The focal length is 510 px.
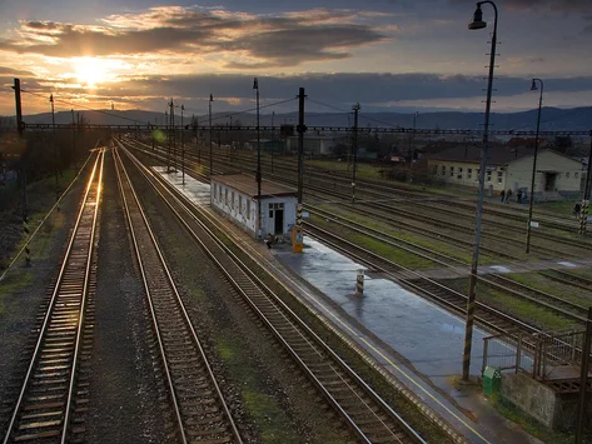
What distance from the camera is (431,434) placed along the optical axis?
10.8 meters

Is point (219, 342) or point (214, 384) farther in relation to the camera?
point (219, 342)

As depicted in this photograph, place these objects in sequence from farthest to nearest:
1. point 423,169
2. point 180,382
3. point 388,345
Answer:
point 423,169 > point 388,345 > point 180,382

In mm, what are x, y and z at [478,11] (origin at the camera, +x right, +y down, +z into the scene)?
(4008, -4620, 11477)

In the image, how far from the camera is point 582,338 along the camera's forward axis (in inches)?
514

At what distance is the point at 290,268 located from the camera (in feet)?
80.5

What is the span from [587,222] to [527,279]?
70.2ft

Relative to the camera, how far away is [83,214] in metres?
39.1

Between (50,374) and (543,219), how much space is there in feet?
126

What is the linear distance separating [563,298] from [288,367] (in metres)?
12.7

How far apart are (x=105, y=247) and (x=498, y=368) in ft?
73.6

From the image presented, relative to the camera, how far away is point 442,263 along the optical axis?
25.8 metres

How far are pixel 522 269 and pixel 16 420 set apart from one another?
2229 cm

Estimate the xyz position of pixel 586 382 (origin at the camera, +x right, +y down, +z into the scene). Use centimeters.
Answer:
(585, 323, 1063)

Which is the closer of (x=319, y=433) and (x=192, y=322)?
(x=319, y=433)

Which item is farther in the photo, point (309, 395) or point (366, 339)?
point (366, 339)

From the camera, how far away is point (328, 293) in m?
20.6

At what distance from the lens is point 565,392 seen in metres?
10.9

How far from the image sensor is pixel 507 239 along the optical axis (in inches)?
1293

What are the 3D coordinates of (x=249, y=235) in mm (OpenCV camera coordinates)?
(-2894, 859, 31940)

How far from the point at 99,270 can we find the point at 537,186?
4890cm

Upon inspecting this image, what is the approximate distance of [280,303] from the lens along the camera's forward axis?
18946mm

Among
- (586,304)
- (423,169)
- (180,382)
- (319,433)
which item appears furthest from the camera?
(423,169)
